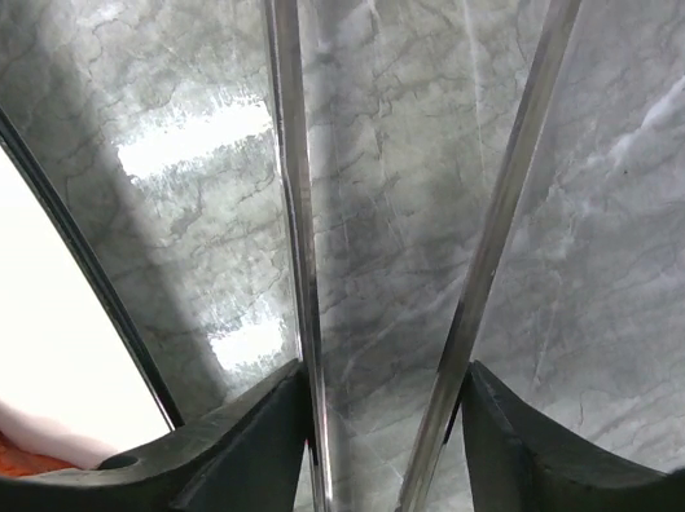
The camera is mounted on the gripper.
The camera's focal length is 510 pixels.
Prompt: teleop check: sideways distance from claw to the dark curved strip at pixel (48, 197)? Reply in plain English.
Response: Roughly 7.6 cm to the left for the dark curved strip at pixel (48, 197).

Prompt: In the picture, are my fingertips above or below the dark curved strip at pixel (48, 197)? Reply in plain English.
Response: The fingertips appear below the dark curved strip at pixel (48, 197) in the picture.

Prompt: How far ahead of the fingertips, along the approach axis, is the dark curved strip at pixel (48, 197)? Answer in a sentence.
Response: That'd be 1.2 cm.

